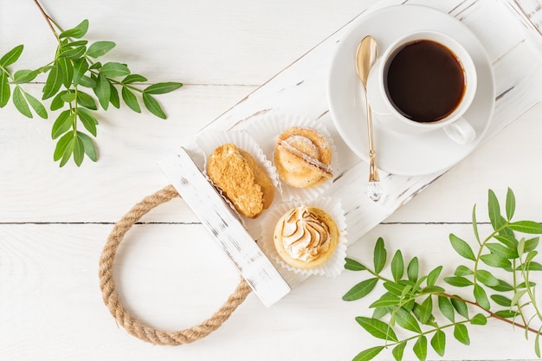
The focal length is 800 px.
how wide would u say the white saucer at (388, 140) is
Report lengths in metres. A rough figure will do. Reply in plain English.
I'd say 0.15 metres.

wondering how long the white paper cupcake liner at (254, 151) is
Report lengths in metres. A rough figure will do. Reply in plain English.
I'd say 0.08 metres.

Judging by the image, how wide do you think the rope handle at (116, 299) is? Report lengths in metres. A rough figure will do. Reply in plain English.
0.13 metres, roughly.

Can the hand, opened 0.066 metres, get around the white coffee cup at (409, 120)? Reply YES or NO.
NO.

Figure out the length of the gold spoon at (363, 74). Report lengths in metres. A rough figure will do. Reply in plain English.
Maybe 0.14 metres.

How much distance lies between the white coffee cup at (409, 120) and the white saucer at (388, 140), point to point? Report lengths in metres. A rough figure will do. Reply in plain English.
Just about 0.05 metres.

